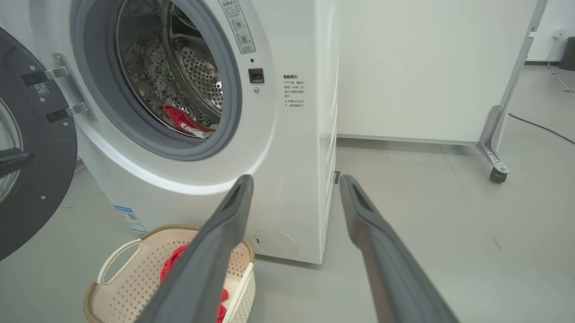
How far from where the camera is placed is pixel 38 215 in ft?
1.193

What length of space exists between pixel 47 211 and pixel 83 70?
25.9 cm

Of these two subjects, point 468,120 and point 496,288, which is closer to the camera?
point 496,288

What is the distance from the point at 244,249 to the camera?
442 mm

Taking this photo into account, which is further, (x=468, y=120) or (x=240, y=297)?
(x=468, y=120)

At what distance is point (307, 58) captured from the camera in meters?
0.259

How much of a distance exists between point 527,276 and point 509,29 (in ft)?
2.102

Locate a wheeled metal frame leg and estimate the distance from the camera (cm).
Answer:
(495, 172), 71.0 cm

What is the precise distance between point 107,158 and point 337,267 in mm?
558

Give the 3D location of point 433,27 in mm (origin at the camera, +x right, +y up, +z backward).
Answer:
(428, 393, -634)

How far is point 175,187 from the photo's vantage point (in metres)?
0.467

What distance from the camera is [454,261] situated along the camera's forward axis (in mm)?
515

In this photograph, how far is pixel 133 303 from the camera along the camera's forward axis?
1.420ft

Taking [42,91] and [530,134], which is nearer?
[42,91]

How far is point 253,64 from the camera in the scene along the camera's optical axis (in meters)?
0.296

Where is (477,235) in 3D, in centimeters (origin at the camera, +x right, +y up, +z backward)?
(49.3, -19.3, -56.5)

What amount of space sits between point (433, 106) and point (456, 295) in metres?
0.593

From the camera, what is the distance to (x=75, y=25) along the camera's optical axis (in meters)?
0.331
